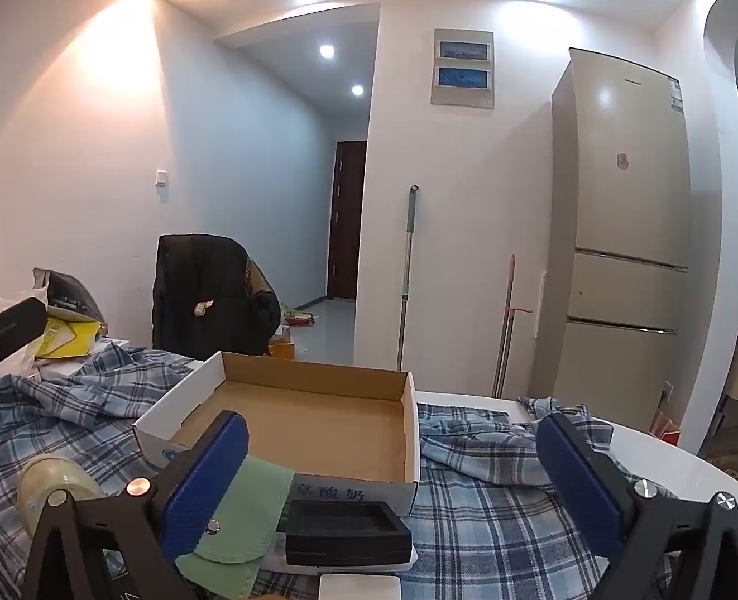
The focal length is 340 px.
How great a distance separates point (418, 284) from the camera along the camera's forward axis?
1682 mm

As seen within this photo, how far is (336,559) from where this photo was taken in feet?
0.472

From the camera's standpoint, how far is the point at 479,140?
4.905ft

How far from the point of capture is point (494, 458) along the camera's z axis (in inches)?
10.82

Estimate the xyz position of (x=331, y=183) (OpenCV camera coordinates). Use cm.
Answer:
(-50.9, -156.7, 442.0)

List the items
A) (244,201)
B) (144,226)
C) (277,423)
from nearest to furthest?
(277,423), (144,226), (244,201)

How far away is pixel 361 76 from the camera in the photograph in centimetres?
276.9

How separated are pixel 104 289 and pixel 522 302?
219.7cm

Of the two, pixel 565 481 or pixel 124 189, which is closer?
pixel 565 481

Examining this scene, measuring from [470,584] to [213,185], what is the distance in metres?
2.660

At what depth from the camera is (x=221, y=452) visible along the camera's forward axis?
3.34 inches

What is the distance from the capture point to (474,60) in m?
1.409

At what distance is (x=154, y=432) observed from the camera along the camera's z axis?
253 millimetres

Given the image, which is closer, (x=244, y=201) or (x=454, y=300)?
(x=454, y=300)

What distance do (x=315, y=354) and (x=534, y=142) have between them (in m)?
2.079

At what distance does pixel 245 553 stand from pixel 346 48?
299.0cm

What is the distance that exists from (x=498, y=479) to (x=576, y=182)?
1138 mm

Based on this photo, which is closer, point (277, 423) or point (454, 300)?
point (277, 423)

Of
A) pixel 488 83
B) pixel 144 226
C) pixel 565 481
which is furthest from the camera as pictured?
pixel 144 226

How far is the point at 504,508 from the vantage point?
0.226 meters

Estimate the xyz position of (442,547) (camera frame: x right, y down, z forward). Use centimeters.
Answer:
(4.9, 17.2, 19.0)

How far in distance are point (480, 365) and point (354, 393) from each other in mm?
1401

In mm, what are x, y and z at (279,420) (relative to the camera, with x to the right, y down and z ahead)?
(-96, 126, 339)
